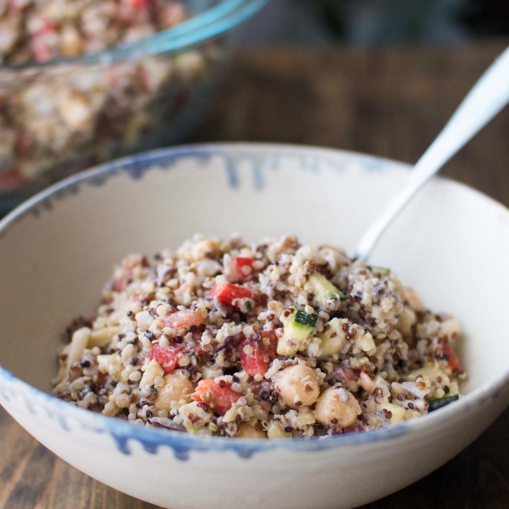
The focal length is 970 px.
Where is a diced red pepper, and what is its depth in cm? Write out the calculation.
Location: (258, 353)
Opposite edges: (247, 372), (273, 330)
Apparent size = √((273 - 247)² + (372 - 330)²) = 49 px
Real size ≈ 1.3 cm
Distance from the camera = focal length · real size / apparent size = 970 · 1.3 / 49 = 25.7 cm
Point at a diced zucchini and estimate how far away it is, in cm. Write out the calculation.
Location: (296, 331)
Opposite edges: (280, 355), (312, 312)
Apparent size = √((312 - 280)² + (355 - 312)²) = 54 px
Real size ≈ 1.4 cm
Distance from the camera = focal length · real size / apparent size = 970 · 1.4 / 54 = 25.1 cm
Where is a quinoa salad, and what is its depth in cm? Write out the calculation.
Location: (259, 342)
Opposite edges: (68, 340), (454, 345)
Apparent size = √((454 - 68)² + (345 - 340)²) = 386 px
Real size ≈ 10.4 cm
Distance from the camera = focal length · real size / apparent size = 970 · 10.4 / 386 = 26.1 cm
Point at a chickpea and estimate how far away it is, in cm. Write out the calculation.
Location: (297, 385)
Opposite edges: (281, 371), (315, 400)
Apparent size = √((315 - 281)² + (400 - 371)²) = 45 px
Real size ≈ 1.1 cm
Distance from the camera = focal length · real size / apparent size = 970 · 1.1 / 45 = 23.7 cm
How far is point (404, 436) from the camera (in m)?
0.211
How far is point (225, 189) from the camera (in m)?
0.340
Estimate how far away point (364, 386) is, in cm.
25.2
